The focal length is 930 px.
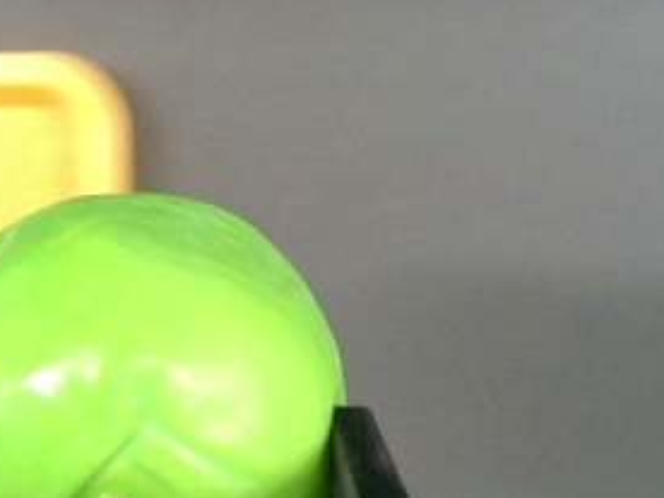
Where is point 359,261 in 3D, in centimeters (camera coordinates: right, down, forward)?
(1.2, 0.5, 44.9)

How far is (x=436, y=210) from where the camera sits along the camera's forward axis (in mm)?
450

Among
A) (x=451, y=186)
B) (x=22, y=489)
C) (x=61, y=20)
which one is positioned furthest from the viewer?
(x=451, y=186)

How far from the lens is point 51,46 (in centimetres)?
41.4

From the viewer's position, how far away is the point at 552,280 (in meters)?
0.463

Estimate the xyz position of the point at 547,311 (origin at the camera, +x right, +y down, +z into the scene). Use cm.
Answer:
(9.8, 2.8, 46.5)

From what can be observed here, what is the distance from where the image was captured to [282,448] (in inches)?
5.44

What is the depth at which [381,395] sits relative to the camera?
1.509 feet

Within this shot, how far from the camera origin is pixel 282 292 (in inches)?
5.88

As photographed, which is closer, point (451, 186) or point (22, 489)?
point (22, 489)

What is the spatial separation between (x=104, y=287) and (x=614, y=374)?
379mm

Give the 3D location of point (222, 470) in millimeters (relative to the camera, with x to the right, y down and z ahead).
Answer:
(-15, 30, 132)

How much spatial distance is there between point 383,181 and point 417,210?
0.021 meters

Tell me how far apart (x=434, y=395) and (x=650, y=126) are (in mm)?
160

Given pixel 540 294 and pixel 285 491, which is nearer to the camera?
pixel 285 491

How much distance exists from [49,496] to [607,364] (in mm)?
382

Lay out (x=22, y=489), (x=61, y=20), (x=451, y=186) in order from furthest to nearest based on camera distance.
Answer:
(x=451, y=186) > (x=61, y=20) > (x=22, y=489)

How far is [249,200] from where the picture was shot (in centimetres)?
43.8

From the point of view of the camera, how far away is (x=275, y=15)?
16.78 inches

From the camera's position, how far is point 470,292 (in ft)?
1.504

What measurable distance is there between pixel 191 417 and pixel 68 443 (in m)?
0.017

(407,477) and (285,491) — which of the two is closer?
(285,491)

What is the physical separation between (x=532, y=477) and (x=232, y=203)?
19.1 centimetres
